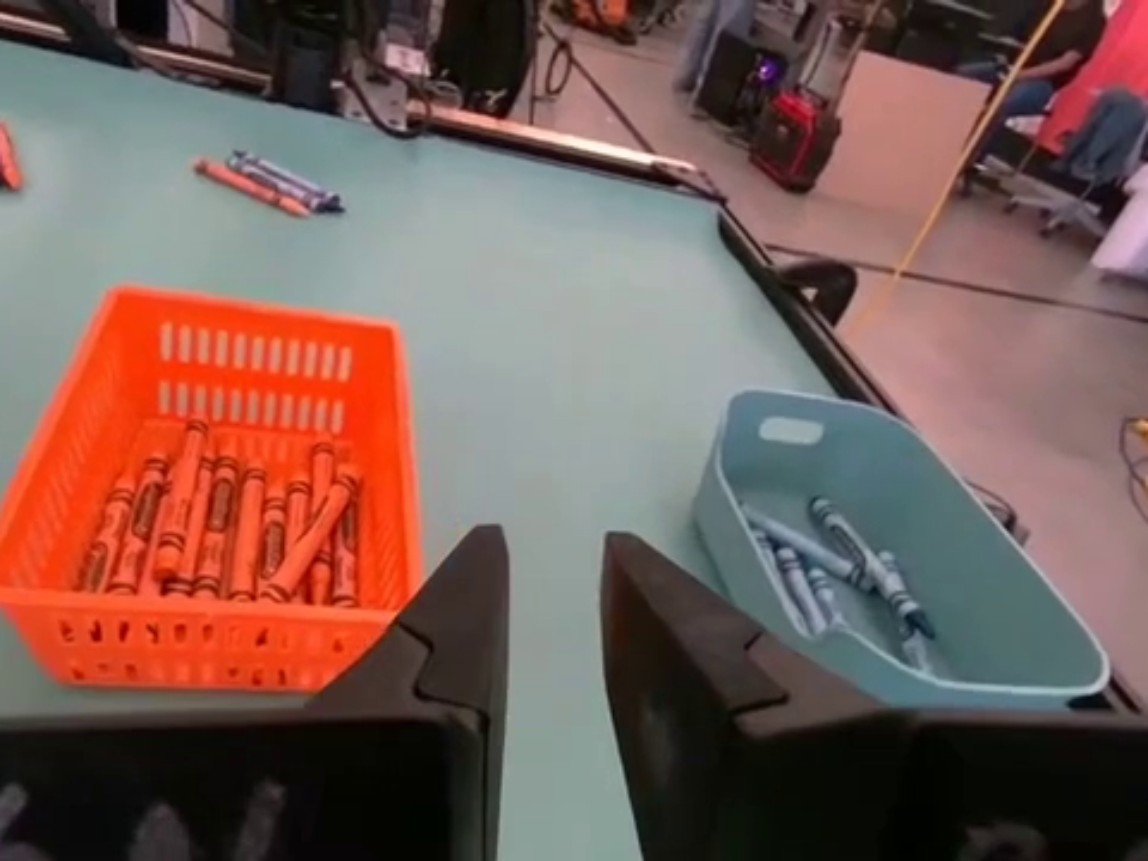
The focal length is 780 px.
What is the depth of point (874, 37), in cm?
367.3
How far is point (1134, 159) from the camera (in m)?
3.791
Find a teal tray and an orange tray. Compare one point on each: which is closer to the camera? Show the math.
Teal tray: at (886, 575), depth: about 33.4 cm
Orange tray: at (202, 479), depth: about 28.9 cm
Comparison: 28.9 < 33.4
Answer: orange tray
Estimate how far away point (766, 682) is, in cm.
6.4
